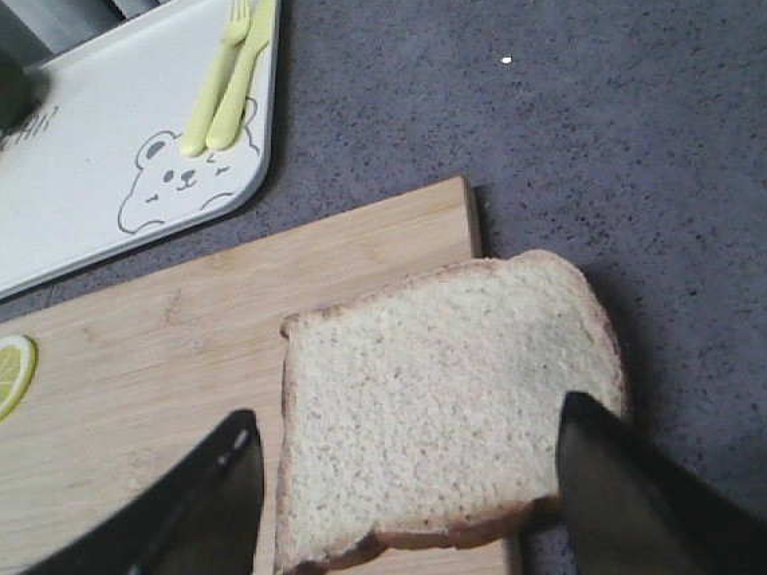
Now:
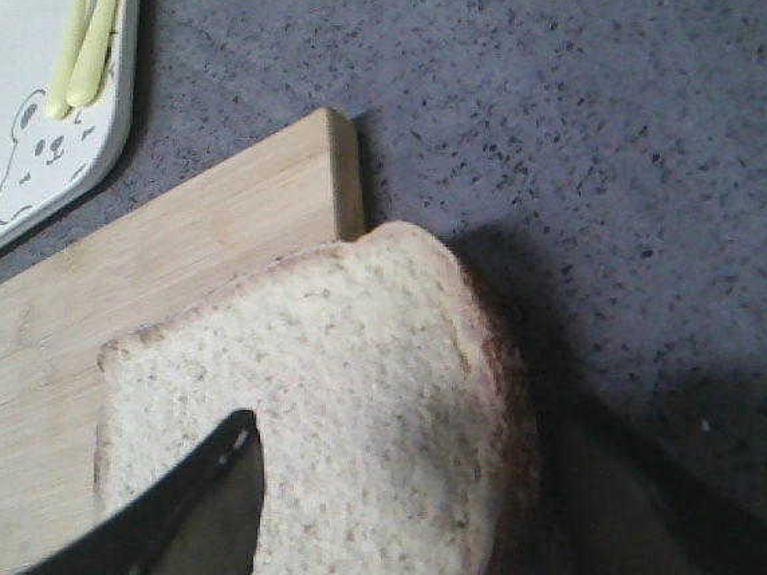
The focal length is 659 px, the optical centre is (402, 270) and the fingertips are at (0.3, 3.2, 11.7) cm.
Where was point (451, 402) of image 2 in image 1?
[581, 359]
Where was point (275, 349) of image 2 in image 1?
[443, 323]
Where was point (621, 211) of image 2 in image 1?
[675, 266]
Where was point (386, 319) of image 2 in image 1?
[532, 308]
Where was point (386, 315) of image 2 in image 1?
[532, 306]
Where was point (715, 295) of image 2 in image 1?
[737, 320]
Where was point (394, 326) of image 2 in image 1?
[538, 313]
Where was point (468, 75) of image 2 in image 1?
[564, 171]
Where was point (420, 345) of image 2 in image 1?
[557, 325]
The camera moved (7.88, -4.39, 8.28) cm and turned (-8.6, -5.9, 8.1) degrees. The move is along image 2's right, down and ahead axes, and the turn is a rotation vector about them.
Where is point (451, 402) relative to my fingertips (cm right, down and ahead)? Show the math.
Match in image 1: (581, 359)
Lens distortion: small
Without the rotation = (581, 359) rotated by (8.6, 5.9, -8.1) degrees = (659, 229)
Shift in x = 659 - 451 = 208 px
Pixels from centre = 659 - 402 = 257 px
Depth = (focal length × move right - pixels from centre × move ahead) / shift = (659 × 7.88 - 257 × 8.28) / 208 = (5192.92 - 2127.96) / 208 = 3064.96 / 208 = 14.7 cm
Right of the camera = (x - centre x) × depth / focal length = (451 - 402) × 14.7 / 659 = 1.1 cm
Down from the camera = (y - centre y) × depth / focal length = (402 - 270) × 14.7 / 659 = 2.9 cm
Offset = (right, down, depth) - fingertips = (1.1, 2.9, 14.7) - (0.3, 3.2, 11.7) = (0.8, -0.3, 3.0) cm
Between the fingers? no
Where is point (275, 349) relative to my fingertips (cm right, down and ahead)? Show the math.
Match in image 1: (443, 323)
Lens distortion: small
Without the rotation = (443, 323) rotated by (8.6, 5.9, -8.1) degrees = (512, 213)
Shift in x = 512 - 275 = 237 px
Pixels from centre = 512 - 402 = 110 px
Depth = (focal length × move right - pixels from centre × move ahead) / shift = (659 × 7.88 - 110 × 8.28) / 237 = (5192.92 - 910.8) / 237 = 4282.12 / 237 = 18.1 cm
Right of the camera = (x - centre x) × depth / focal length = (275 - 402) × 18.1 / 659 = -3.5 cm
Down from the camera = (y - centre y) × depth / focal length = (349 - 270) × 18.1 / 659 = 2.2 cm
Offset = (right, down, depth) - fingertips = (-3.5, 2.2, 18.1) - (0.3, 3.2, 11.7) = (-3.8, -1.0, 6.4) cm
Between the fingers? no
